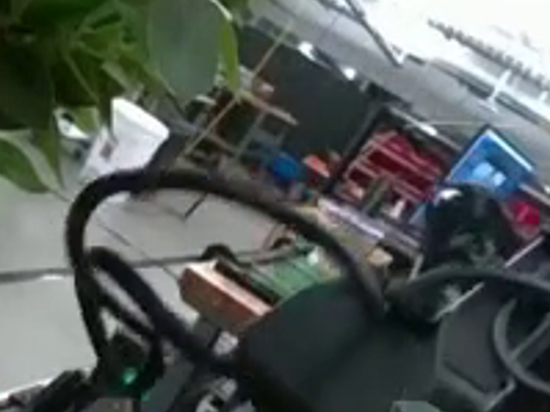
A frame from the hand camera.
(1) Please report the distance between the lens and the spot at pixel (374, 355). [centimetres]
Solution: about 30.1 centimetres
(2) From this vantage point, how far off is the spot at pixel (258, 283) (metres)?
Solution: about 2.067 metres
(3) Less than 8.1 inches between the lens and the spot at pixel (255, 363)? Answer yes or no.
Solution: no
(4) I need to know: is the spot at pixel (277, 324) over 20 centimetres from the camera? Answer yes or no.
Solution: yes
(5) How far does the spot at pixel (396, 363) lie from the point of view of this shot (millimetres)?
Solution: about 303 millimetres
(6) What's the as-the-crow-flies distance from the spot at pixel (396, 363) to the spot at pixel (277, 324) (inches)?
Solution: about 1.6 inches
